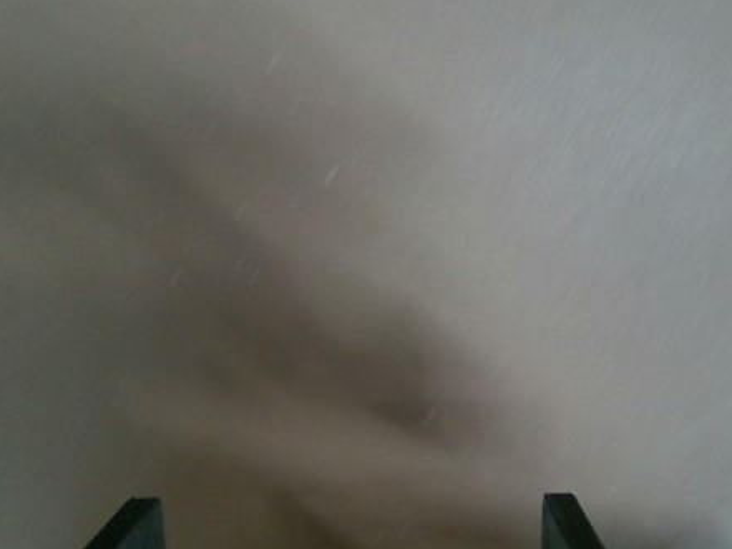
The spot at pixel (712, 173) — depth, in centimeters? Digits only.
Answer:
17.2
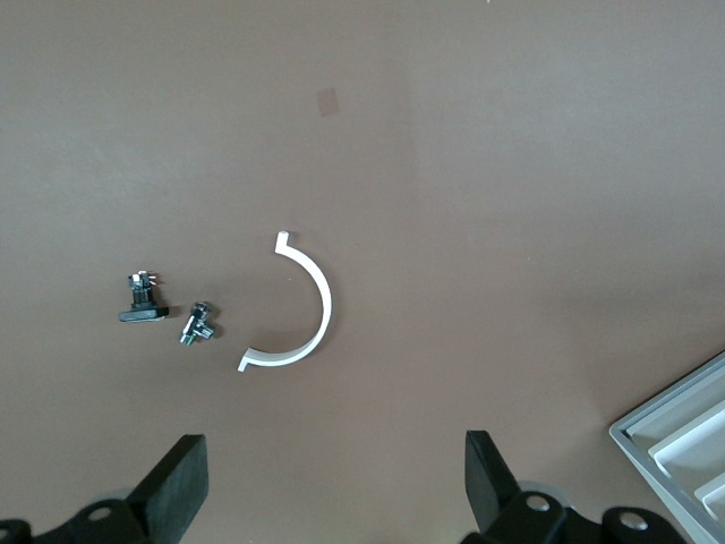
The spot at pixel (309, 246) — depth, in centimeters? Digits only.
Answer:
56.3
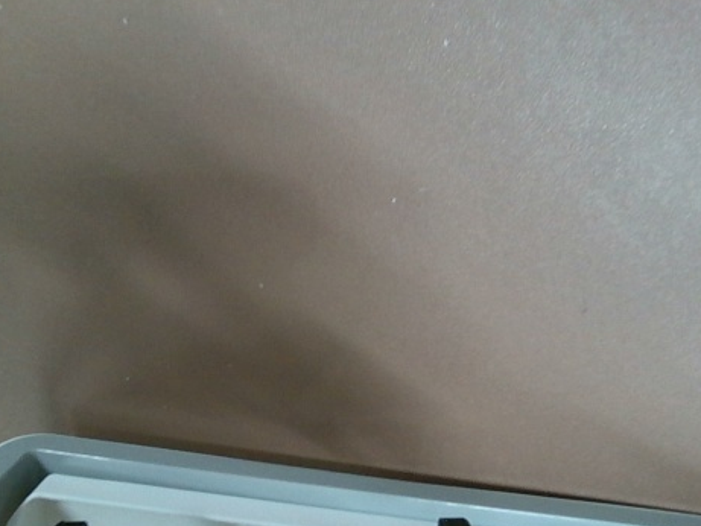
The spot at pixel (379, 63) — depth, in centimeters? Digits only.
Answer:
17.1
